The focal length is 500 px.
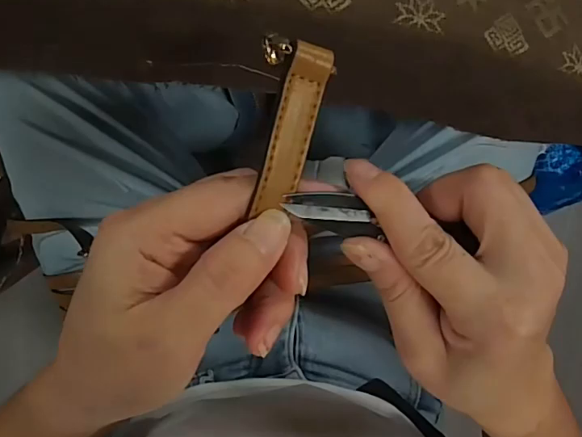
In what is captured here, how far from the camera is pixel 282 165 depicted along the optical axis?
0.539 ft

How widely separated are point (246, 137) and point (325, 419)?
554 millimetres

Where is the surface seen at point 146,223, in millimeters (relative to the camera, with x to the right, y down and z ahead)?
(-47, 1, 158)

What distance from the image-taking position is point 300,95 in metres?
0.160

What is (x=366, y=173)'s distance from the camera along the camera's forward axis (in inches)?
6.84

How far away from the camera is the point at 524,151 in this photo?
42.5 centimetres

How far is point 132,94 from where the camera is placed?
1.612 ft

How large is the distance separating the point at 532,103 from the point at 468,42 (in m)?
0.059

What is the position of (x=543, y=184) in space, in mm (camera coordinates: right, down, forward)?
(485, -71, 864)

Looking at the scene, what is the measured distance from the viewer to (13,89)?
41.6 cm

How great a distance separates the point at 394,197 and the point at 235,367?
0.741 ft

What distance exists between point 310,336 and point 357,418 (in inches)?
3.59

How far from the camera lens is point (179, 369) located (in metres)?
0.159

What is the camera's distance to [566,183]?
2.809 feet

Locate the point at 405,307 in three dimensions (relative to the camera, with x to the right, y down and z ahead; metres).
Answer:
(0.043, 0.033, 0.180)

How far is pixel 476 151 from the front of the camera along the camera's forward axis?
41.5 cm
